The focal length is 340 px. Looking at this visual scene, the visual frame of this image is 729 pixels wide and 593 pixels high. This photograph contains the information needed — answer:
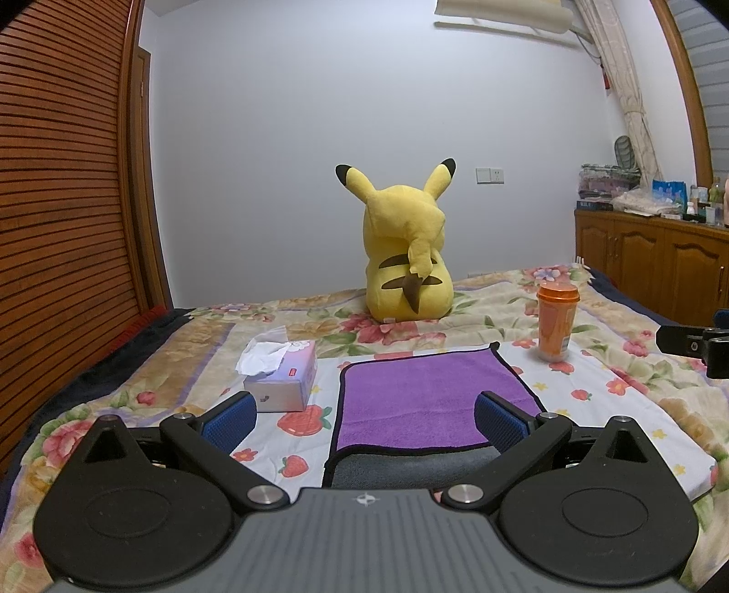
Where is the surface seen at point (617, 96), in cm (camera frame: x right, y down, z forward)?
(158.6, -140.1, 136.1)

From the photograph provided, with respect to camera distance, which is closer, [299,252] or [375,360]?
[375,360]

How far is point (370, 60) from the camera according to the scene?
4.980 feet

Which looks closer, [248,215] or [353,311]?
[353,311]

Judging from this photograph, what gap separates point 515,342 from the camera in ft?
2.166

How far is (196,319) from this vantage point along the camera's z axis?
37.16 inches

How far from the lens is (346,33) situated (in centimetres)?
145.1

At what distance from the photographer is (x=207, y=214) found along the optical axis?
69.03 inches

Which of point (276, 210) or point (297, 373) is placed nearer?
point (297, 373)

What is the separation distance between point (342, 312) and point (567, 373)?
26.03 inches

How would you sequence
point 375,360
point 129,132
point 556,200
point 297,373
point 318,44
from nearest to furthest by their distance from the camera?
point 297,373 < point 375,360 < point 129,132 < point 318,44 < point 556,200

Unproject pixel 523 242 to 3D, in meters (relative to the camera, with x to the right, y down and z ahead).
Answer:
(0.937, -0.447, 1.867)

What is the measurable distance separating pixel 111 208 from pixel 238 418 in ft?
3.136

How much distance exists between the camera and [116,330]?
0.730m

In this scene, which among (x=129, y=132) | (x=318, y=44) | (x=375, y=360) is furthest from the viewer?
(x=318, y=44)

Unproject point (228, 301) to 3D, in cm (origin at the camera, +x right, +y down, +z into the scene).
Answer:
(-84.5, -9.1, 192.2)

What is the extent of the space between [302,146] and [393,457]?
5.756 ft

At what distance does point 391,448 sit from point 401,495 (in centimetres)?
31.0

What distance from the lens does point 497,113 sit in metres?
1.625

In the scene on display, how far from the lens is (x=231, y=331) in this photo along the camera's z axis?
87.7 centimetres

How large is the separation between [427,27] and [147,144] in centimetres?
181.9

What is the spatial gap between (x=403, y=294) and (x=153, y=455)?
779 millimetres

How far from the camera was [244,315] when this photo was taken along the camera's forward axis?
1013mm
